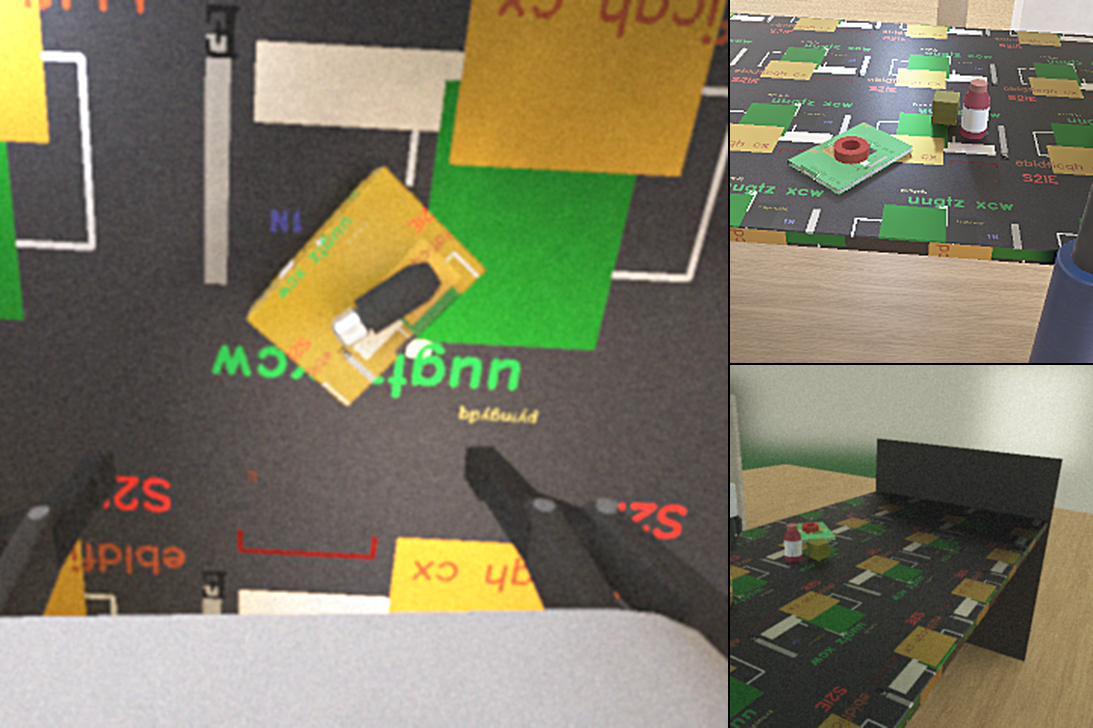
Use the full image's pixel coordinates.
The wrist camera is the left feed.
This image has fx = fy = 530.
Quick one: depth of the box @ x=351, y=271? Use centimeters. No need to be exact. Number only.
23
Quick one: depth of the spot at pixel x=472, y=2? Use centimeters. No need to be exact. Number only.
24
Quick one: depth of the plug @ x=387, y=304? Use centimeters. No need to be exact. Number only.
22
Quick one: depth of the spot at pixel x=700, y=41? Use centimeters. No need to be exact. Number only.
26
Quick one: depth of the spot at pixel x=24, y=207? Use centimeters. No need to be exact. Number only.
23
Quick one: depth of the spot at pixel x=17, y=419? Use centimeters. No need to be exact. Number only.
27
